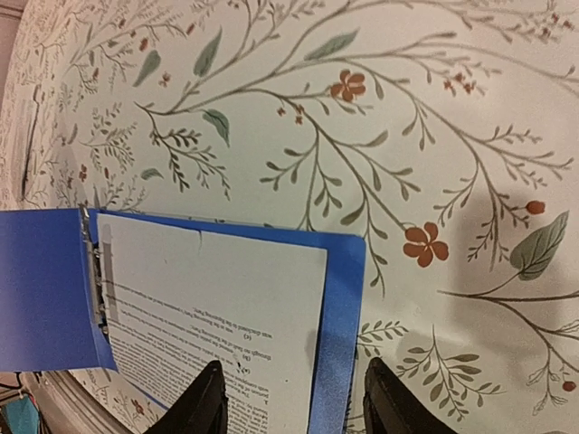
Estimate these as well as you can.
(1) What's the depth of the surface at <367, 185> in this frame?
Solution: About 127mm
(2) Please determine how far apart the surface at <256, 57> and the surface at <413, 143> are.
Solution: About 92mm
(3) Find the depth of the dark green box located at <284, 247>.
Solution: Dark green box not visible
(4) Find a file and give the pixel.
Solution: <208, 307>
